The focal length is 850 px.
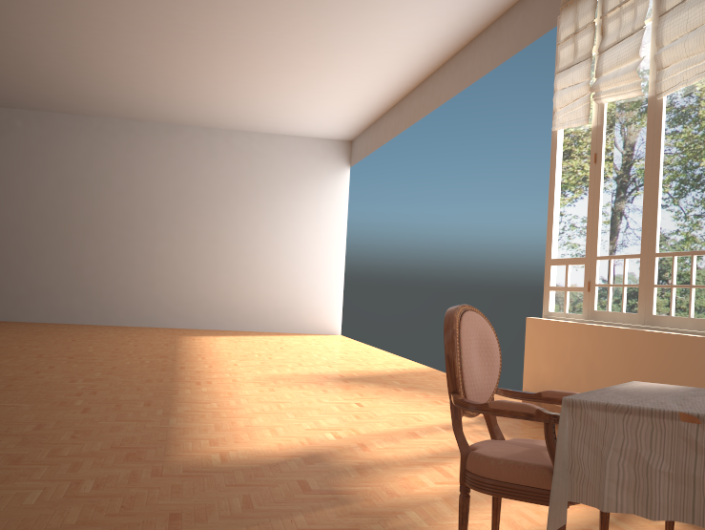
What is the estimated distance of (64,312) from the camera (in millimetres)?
16363

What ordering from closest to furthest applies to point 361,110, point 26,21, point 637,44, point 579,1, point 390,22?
point 637,44, point 579,1, point 390,22, point 26,21, point 361,110

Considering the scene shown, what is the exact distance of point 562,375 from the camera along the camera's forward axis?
652 cm

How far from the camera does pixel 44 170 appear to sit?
16.3m

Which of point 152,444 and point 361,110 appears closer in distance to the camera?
point 152,444

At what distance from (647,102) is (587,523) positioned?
3.31m

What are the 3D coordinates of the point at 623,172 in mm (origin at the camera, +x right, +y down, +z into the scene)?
(1975, -675, 6098)

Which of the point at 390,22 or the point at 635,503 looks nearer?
the point at 635,503

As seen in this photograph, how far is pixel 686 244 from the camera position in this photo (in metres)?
5.25

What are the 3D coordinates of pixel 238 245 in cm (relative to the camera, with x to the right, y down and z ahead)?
(-228, -38, 1702)

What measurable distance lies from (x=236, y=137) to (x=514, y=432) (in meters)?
12.1

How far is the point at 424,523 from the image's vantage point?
3522mm

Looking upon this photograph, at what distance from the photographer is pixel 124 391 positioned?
7212 mm

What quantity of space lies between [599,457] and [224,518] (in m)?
1.70

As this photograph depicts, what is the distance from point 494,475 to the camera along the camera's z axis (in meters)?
2.77

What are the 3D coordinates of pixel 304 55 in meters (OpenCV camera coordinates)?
(-0.63, -2.76, 11.25)

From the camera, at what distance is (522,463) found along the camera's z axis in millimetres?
2727

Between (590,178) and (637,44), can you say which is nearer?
(637,44)

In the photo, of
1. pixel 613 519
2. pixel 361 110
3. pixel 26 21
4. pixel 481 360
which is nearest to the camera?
pixel 481 360

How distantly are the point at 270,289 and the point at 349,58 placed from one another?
22.6 ft

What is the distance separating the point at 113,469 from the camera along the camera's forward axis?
427 centimetres

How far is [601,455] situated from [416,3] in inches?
287

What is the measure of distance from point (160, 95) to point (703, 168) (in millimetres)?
10863
